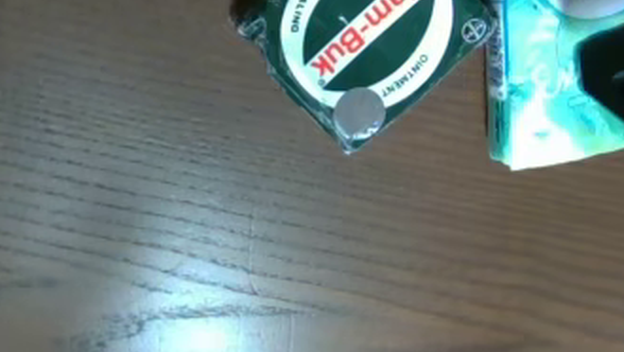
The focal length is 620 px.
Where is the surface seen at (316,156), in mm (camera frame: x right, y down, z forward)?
(1, -7, 245)

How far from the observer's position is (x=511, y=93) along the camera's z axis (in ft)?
0.717

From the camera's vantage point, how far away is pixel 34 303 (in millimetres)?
248

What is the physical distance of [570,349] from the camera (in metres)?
0.298

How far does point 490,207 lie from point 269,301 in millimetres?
100

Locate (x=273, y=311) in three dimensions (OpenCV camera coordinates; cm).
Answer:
(-1.8, 6.0, 26.7)

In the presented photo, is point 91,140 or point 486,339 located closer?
point 91,140

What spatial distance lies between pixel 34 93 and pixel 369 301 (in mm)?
163

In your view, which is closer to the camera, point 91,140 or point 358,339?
point 91,140

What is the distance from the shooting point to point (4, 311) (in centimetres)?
24.7

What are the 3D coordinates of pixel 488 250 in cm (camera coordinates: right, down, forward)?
(7.4, 3.2, 27.2)

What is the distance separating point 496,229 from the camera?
0.885 ft

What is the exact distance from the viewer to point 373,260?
10.45 inches

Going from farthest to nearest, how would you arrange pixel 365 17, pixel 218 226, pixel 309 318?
pixel 309 318 → pixel 218 226 → pixel 365 17

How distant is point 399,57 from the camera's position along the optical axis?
0.212m

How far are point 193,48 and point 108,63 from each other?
3.2 centimetres

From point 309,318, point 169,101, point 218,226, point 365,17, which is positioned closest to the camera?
point 365,17

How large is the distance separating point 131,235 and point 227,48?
0.277 feet

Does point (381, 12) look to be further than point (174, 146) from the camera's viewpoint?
No

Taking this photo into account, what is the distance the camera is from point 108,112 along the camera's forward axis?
226 millimetres

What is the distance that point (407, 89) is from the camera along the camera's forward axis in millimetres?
217

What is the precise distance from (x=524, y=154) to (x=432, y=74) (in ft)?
0.143

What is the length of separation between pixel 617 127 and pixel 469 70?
5.3 cm
